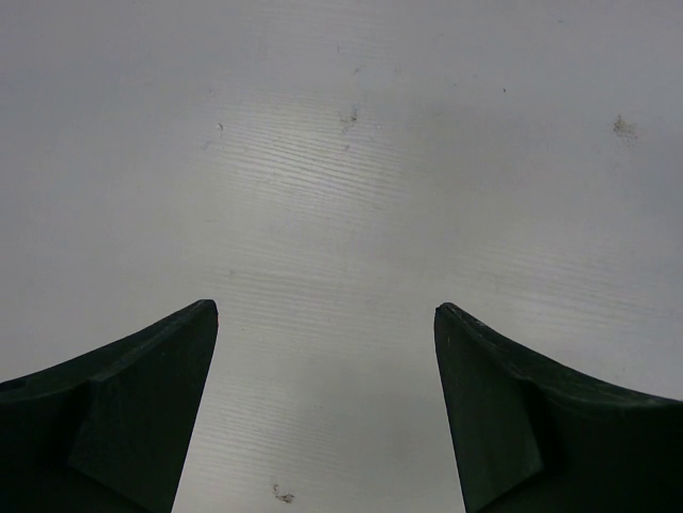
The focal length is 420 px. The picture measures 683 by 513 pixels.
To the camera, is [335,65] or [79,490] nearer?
[79,490]

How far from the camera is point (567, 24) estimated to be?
295 mm

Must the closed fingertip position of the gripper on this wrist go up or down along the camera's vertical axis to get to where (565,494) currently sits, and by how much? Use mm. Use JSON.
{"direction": "down", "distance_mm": 20}

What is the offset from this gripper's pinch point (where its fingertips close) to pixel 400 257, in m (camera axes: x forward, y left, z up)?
(0.145, -0.050, 0.021)

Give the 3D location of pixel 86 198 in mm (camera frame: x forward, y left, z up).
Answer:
(298, 181, 47)

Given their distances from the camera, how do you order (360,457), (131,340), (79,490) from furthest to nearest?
(360,457)
(131,340)
(79,490)

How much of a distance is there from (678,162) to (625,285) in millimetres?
95

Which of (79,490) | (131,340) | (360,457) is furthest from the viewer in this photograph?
(360,457)

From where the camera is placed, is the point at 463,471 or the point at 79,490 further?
the point at 463,471

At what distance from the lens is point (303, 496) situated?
29.3 centimetres

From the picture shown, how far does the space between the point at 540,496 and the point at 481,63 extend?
296 mm

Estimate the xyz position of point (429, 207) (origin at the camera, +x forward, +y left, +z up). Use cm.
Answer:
(29.5, -6.5, 3.9)

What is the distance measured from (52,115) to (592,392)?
36.3 centimetres

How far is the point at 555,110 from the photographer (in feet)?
0.97

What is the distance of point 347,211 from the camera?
295 mm

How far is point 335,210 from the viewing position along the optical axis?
0.29m

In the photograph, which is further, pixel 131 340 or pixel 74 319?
pixel 74 319

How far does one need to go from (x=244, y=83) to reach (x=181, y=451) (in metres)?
0.26

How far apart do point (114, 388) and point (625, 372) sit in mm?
328

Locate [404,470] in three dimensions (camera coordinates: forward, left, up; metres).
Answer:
(0.292, -0.048, -0.146)

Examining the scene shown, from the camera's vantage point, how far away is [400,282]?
0.29m

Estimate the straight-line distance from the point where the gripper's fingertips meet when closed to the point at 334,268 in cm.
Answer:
14.6

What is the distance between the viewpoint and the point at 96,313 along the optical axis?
297 mm

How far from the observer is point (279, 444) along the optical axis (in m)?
0.29

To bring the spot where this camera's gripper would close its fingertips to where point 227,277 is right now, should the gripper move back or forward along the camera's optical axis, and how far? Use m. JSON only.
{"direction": "forward", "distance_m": 0.146}

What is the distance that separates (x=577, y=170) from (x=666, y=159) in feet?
0.21

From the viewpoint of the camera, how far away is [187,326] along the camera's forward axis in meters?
0.12
